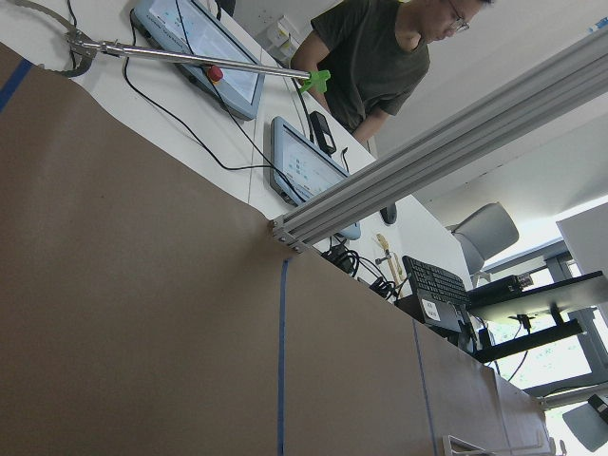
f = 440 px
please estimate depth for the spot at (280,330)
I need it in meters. 0.595m
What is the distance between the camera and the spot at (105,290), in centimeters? 42.4cm
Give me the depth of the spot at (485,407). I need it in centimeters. 104.4cm
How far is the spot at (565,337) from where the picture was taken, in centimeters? 121.1cm
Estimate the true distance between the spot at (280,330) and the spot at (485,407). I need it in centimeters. 70.3cm
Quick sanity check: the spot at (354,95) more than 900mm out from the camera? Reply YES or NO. YES
